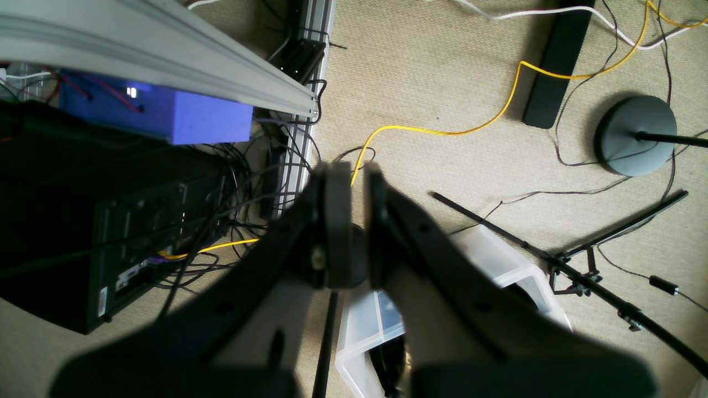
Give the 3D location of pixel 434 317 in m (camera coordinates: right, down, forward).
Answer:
(0.018, 0.026, 0.067)

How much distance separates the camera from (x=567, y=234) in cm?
90.5

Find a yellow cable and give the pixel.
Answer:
[442, 131]

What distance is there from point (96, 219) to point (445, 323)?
0.529 metres

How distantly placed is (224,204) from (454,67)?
0.721 metres

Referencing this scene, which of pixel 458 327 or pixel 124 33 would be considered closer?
pixel 458 327

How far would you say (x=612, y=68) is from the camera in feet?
2.599

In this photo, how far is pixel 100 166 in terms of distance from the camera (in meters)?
0.542

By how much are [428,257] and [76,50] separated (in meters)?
0.195

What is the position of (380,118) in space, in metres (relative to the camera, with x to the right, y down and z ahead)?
(0.070, -0.227, 0.843)

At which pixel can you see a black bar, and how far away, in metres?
(556, 60), 0.780 metres

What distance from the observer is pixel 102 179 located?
0.491 metres

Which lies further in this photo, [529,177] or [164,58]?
[529,177]

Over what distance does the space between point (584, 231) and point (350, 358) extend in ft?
2.542

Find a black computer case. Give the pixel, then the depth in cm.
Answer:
(83, 232), 42.7 cm

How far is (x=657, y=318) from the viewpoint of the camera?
3.160ft

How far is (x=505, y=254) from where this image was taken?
2.353 ft

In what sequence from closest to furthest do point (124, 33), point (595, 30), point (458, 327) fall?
point (458, 327), point (124, 33), point (595, 30)

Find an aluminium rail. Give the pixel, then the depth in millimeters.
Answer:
(155,55), 201 millimeters

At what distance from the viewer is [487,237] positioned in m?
0.834

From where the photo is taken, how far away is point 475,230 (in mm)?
898
